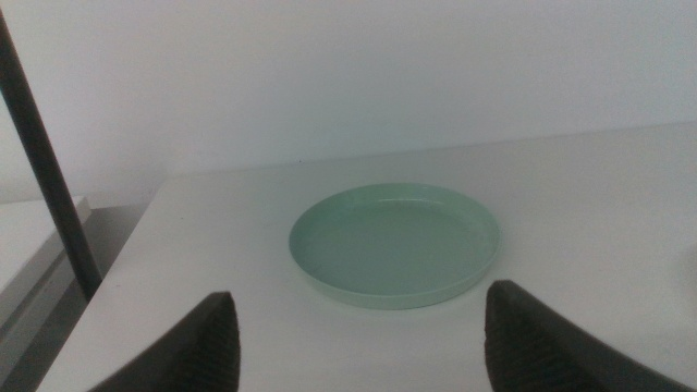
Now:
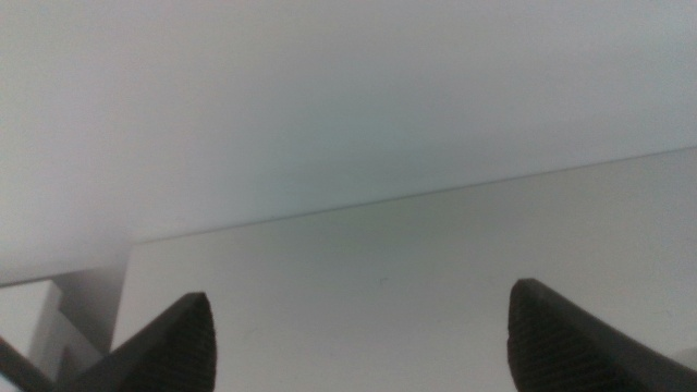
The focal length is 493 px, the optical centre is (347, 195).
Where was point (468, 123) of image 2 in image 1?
[490, 65]
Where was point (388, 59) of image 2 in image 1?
out of view
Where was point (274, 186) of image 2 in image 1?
[304, 120]
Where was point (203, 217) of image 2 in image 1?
[234, 150]
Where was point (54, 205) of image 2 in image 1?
[103, 120]
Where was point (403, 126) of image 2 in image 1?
[427, 63]
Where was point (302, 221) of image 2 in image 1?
[327, 162]
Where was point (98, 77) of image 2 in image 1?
out of view
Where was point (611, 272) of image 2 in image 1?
[641, 189]
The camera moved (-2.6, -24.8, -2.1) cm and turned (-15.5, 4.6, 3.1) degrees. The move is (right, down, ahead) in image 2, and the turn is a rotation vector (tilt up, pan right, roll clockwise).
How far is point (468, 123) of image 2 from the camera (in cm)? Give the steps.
Same point in image 1: (490, 65)
Lens distortion: small
With the camera's turn undone = (490, 65) rotated by (15.5, -4.6, -3.1) degrees = (450, -96)
Parallax in y = -96 - 123 = -219 px
Pixels from centre = -96 - 195 = -291 px
Depth = (focal length * move down - pixels from centre * move ahead) / parallax = (493 * (-24.8) - (-291) * (-2.1)) / (-219) = (-12226.4 - 611.1) / (-219) = -12837.5 / (-219) = 58.6 cm
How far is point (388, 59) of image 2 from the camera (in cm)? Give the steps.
Same point in image 1: out of view, so can't triangulate
Estimated depth ~ 52.3 cm
